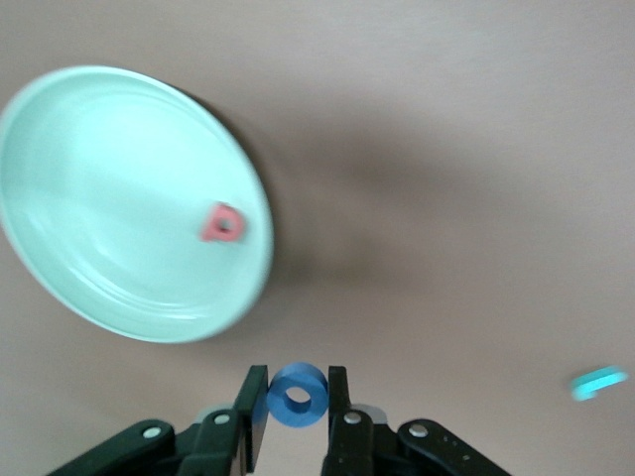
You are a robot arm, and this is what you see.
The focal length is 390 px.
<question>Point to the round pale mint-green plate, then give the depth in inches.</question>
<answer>(88, 198), 11.2 in</answer>
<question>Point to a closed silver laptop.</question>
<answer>The camera can't see the closed silver laptop from here.</answer>
